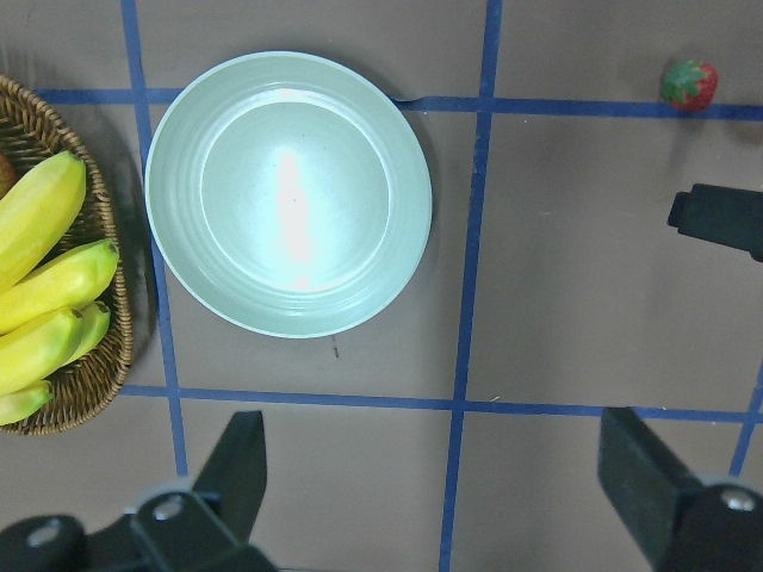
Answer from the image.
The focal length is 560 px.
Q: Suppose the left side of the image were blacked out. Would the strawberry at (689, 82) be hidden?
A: no
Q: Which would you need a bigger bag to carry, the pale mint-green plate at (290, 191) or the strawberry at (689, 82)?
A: the pale mint-green plate
